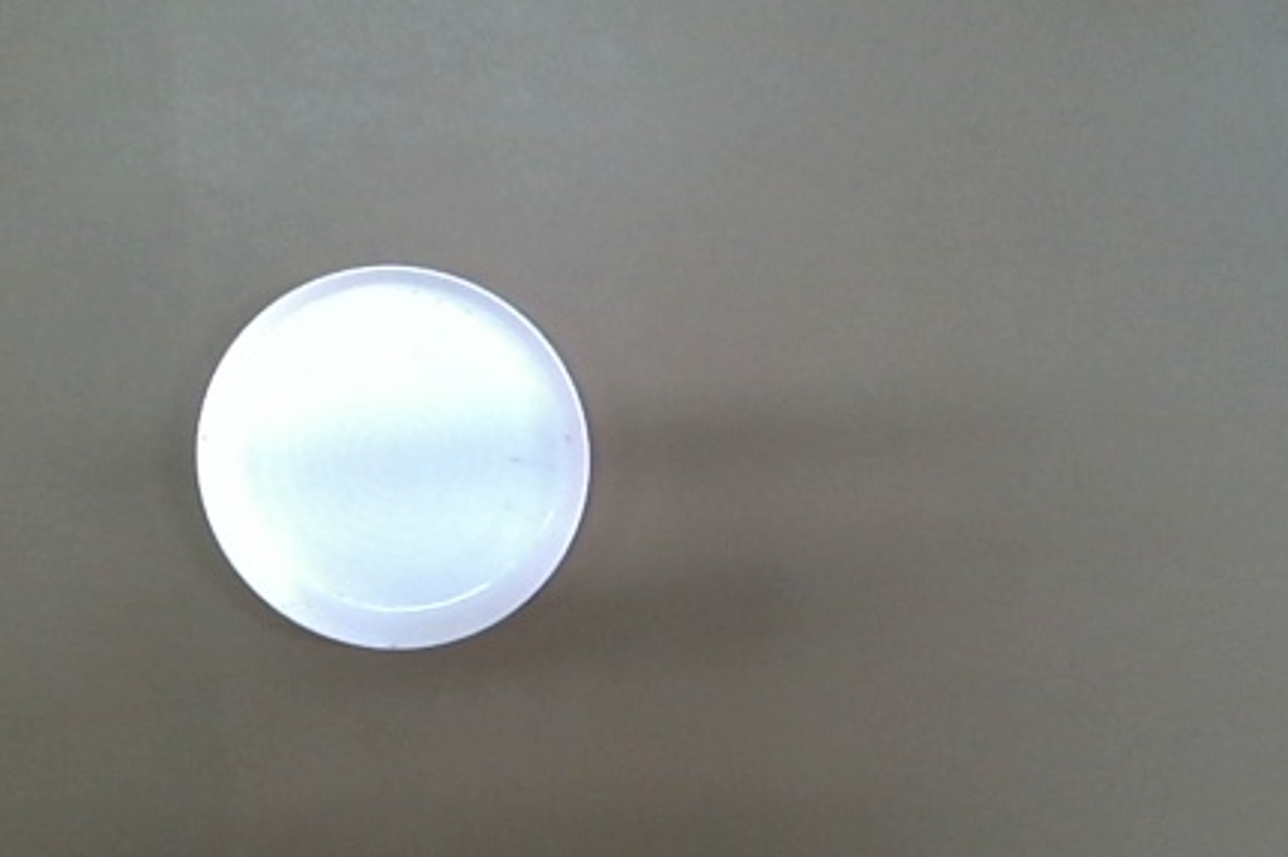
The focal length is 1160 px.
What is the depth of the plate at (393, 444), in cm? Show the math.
Actual span ≈ 18.6 cm
Edges: (196, 458), (588, 458)
Span in pixels = 588 − 196 = 392 px
Depth = focal length × actual span / span in pixels = 1160 × 18.6 / 392 = 55.0 cm
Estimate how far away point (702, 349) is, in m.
0.559
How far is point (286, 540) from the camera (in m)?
0.570
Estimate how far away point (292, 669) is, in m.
0.590
